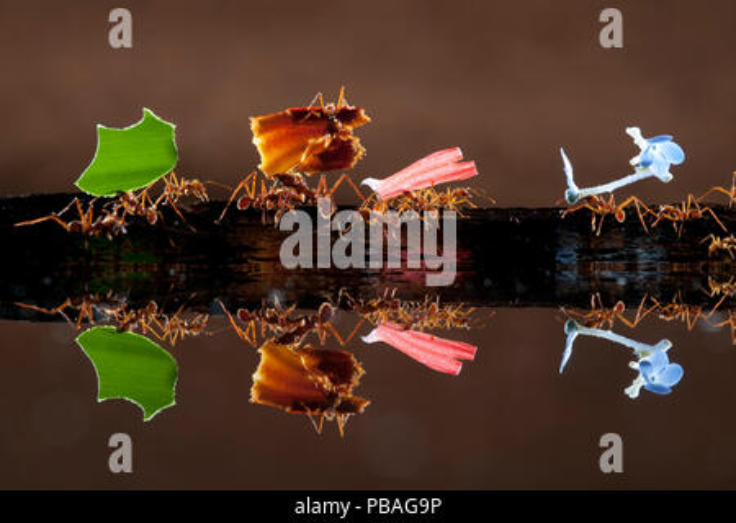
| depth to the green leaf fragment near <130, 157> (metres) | 0.118 |
